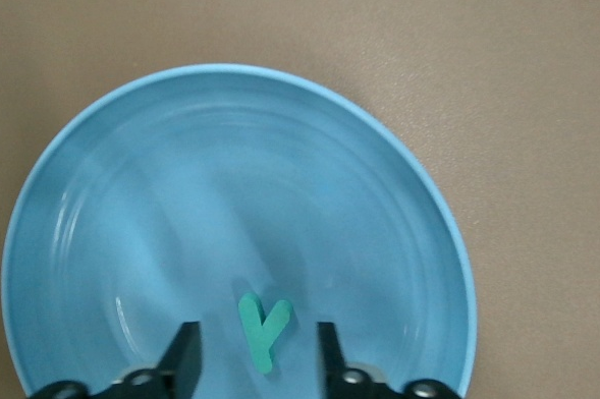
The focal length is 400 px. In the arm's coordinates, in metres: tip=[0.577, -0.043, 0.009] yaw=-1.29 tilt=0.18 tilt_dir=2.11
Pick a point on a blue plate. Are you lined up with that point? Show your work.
Blue plate: at (208, 184)
Spot straight below the gripper: (262, 332)
Gap right in the picture ≈ -0.023 m
Gap up in the picture ≈ 0.065 m
Picture right, in the arm's axes = (cos(yaw), sin(yaw)) = (cos(-1.29), sin(-1.29)) = (0.277, -0.961)
Picture up, in the arm's axes = (-sin(yaw), cos(yaw)) = (0.961, 0.277)
Move = gap right · picture right + gap up · picture up = -0.023 · (0.277, -0.961) + 0.065 · (0.961, 0.277) = (0.056, 0.040) m
New position = tip + move = (0.577, -0.043) + (0.056, 0.040) = (0.633, -0.003) m
Length of the move = √(0.056² + 0.040²) = 0.069 m
Lined up (within 0.02 m)? 0.069 ≥ 0.02, so no
